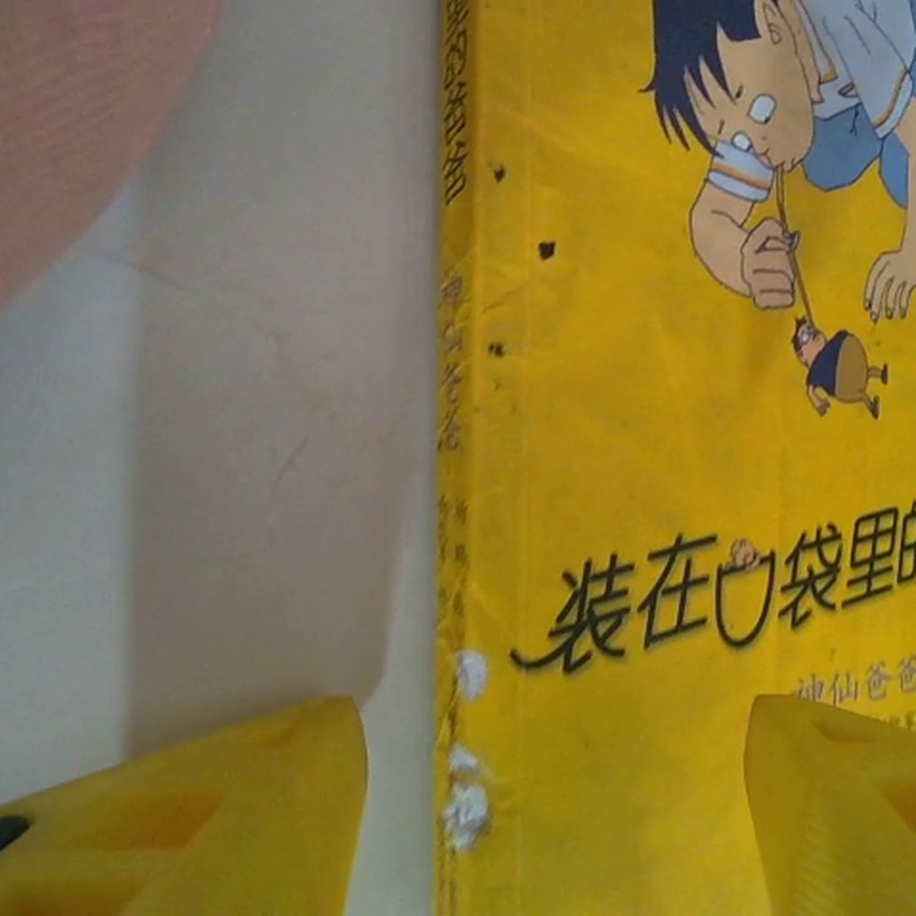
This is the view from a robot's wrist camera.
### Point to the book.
(x=752, y=381)

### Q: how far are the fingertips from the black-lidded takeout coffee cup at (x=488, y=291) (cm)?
not visible

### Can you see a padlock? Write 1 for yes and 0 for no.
0

